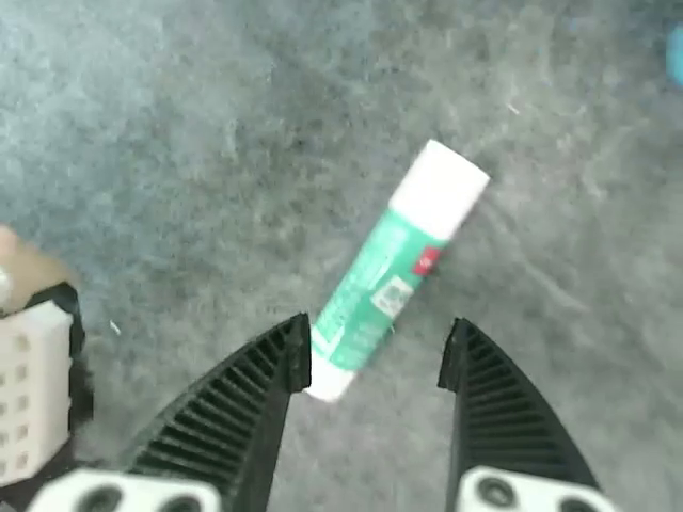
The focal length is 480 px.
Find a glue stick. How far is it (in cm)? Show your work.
Position in the image: (394, 273)
Opposite edges: (356, 256), (414, 294)
Apparent span = √((414 − 356)² + (294 − 256)²) = 69 px
Actual span ≈ 2.0 cm
Depth = focal length × actual span / apparent span = 480 × 2.0 / 69 = 13.9 cm
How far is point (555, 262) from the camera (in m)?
0.150
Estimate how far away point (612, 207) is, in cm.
14.5
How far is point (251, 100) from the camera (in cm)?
14.8
